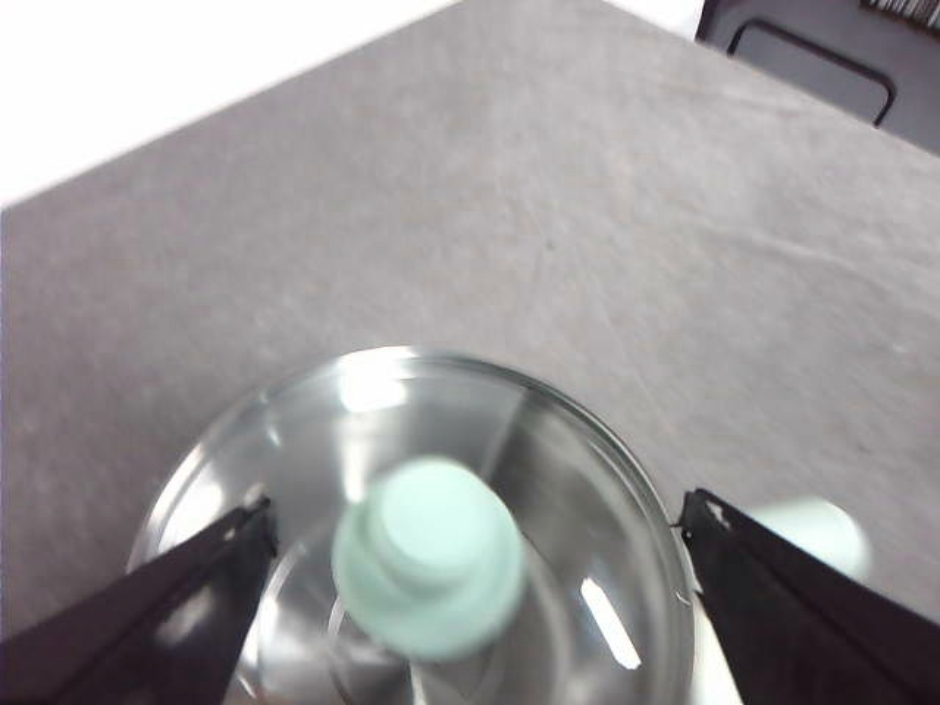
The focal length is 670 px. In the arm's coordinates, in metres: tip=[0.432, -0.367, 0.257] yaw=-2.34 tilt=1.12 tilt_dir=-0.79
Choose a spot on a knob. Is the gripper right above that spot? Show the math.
Knob: pixel (429, 552)
Spot straight below the gripper: (473, 633)
Gap right in the picture ~ -0.011 m
Gap up in the picture ~ 0.009 m
Picture right, in the arm's axes = (cos(yaw), sin(yaw)) = (cos(-2.34), sin(-2.34)) = (-0.696, -0.718)
Picture up, in the arm's axes = (-sin(yaw), cos(yaw)) = (0.718, -0.696)
Move = gap right * picture right + gap up * picture up = -0.011 * (-0.696, -0.718) + 0.009 * (0.718, -0.696) = (0.014, 0.002) m
New position = tip + move = (0.432, -0.367) + (0.014, 0.002) = (0.446, -0.365) m
Distance to move = sqrt(0.014**2 + 0.002**2) = 0.014 m
Lined up (within 0.02 m)? 0.014 < 0.02, so yes
